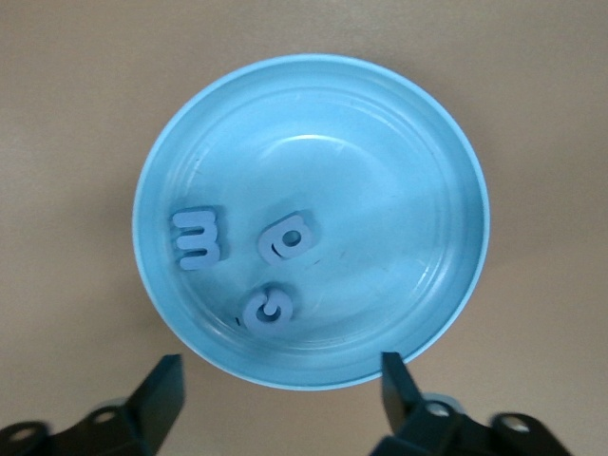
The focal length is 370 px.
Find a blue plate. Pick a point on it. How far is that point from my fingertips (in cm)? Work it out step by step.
Where the fingertips would meet: pixel (281, 363), depth ≈ 16.4 cm
Blue plate: pixel (311, 209), depth ≈ 22.0 cm
Forward = object depth - fingertip depth = 22.0 - 16.4 = 5.6 cm
Right of the fingertips ≈ 1.4 cm
Down from the fingertips ≈ -7.2 cm
Distance = √(forward² + right² + down²) = √(5.6² + 1.4² + (-7.2)²) = 9.2 cm
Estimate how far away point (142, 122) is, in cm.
20.5
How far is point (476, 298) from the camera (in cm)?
24.6
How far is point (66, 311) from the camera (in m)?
0.24
